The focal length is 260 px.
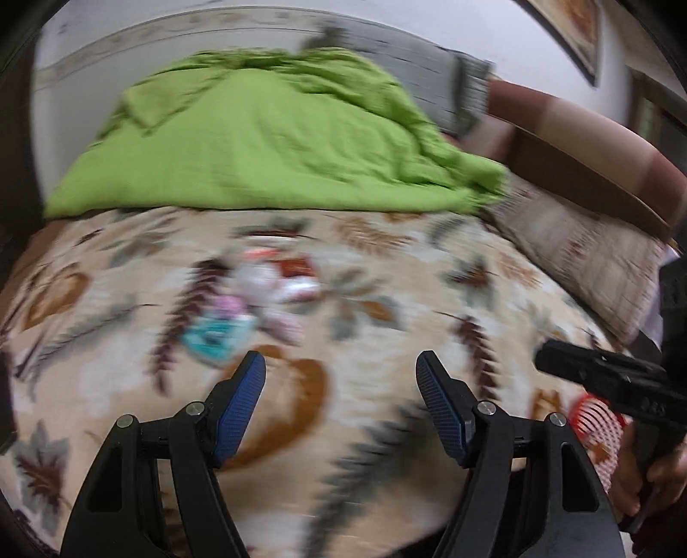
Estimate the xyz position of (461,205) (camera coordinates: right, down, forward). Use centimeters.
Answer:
(34.8, -22.8, 67.9)

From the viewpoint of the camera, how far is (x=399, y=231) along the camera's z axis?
543 mm

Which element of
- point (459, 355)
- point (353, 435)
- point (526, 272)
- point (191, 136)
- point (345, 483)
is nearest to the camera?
point (345, 483)

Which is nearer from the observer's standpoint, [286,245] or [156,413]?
[156,413]

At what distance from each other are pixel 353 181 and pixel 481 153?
2.030 feet

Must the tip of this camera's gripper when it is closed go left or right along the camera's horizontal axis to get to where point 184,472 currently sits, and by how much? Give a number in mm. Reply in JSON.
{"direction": "left", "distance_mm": 40}

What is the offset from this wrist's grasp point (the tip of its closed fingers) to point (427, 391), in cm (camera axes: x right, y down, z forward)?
(3.7, 1.0, -3.0)

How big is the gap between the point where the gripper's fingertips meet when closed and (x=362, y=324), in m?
0.208

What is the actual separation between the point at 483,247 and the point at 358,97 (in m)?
0.541

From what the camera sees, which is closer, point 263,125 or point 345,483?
point 345,483

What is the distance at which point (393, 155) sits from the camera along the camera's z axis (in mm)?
661

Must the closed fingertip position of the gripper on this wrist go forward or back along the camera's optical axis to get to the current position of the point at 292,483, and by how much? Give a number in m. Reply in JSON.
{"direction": "forward", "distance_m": 0.045}

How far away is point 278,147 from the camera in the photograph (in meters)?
0.541

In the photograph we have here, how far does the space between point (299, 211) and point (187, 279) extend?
28.7cm

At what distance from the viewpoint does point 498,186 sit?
641mm

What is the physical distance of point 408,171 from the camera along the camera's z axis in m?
0.661

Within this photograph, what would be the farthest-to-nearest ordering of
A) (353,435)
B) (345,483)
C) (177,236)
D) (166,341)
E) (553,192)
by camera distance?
(553,192) > (177,236) > (166,341) > (353,435) > (345,483)

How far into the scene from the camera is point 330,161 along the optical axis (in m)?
0.581

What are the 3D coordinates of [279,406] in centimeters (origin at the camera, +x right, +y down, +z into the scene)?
(-6.0, 11.8, 23.1)

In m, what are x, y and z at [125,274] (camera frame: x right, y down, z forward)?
(-0.335, -0.015, 0.306)

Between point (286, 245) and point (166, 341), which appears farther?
point (286, 245)

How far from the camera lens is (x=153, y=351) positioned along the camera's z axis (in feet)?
0.779

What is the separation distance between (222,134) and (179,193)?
16.1 centimetres

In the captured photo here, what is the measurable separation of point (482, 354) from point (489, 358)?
0.012 metres

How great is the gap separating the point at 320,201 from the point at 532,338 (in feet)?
1.626

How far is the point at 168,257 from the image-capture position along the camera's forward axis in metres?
0.352

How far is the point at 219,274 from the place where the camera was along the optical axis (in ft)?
1.169
